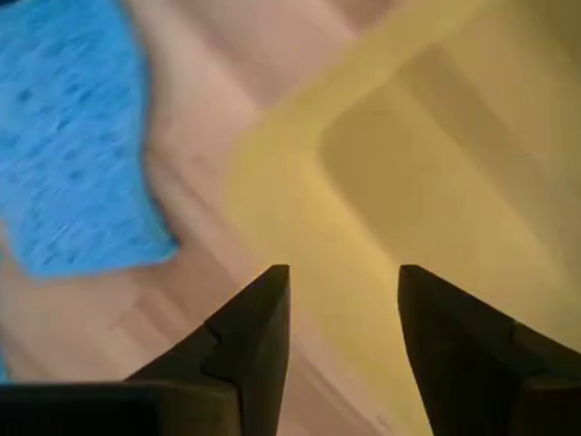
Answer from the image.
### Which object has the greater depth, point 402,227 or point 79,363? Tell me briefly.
That's point 79,363.

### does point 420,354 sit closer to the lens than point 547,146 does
yes

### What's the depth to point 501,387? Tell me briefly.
Approximately 6.2 centimeters.

